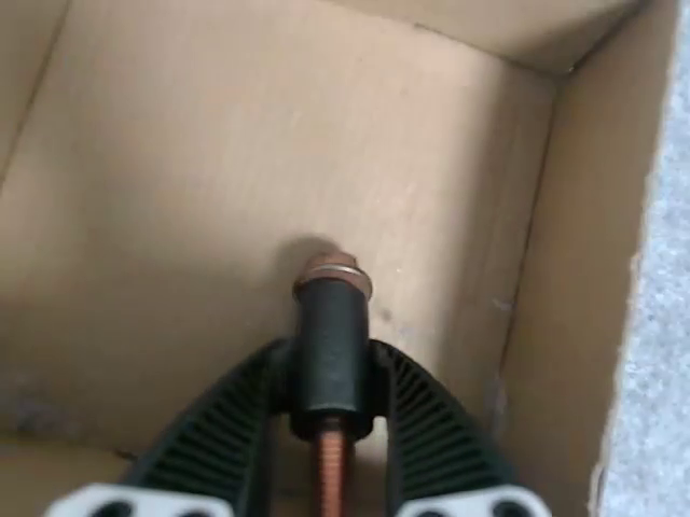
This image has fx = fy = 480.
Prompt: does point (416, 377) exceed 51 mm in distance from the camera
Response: Yes

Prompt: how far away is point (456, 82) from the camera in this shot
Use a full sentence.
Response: Looking through the camera, point (456, 82) is about 168 mm away.

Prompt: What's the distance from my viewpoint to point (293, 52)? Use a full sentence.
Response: From the viewpoint of this photo, point (293, 52) is 159 mm away.

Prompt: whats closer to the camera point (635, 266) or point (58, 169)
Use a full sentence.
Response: Out of point (635, 266) and point (58, 169), closest to the camera is point (635, 266).

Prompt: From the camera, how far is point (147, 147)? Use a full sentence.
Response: Relative to the camera, point (147, 147) sits at a depth of 148 mm.

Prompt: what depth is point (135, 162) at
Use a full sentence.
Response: Seen from the camera, point (135, 162) lies at a depth of 150 mm.

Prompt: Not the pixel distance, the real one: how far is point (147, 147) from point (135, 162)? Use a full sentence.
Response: The distance of point (147, 147) from point (135, 162) is about 7 mm.

